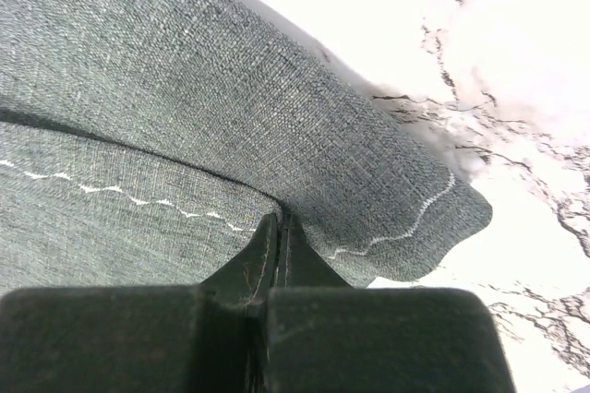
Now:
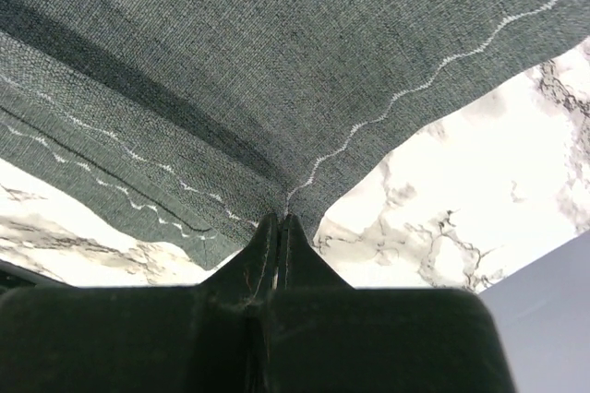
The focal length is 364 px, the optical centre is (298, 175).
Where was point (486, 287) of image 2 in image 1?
out of view
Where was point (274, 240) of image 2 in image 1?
on the gripper
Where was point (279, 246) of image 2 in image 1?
on the gripper
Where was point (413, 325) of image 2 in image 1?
on the gripper
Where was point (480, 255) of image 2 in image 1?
out of view
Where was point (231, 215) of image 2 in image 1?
moved
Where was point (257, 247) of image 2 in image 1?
on the gripper
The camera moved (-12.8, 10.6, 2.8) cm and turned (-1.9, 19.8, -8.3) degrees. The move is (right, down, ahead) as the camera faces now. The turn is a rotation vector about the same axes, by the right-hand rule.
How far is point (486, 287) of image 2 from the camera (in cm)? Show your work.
In image 1: out of view, so can't triangulate
Estimated depth ≈ 26.7 cm
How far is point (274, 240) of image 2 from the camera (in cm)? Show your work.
In image 1: it moves with the camera, so can't triangulate
Estimated depth ≈ 11.2 cm
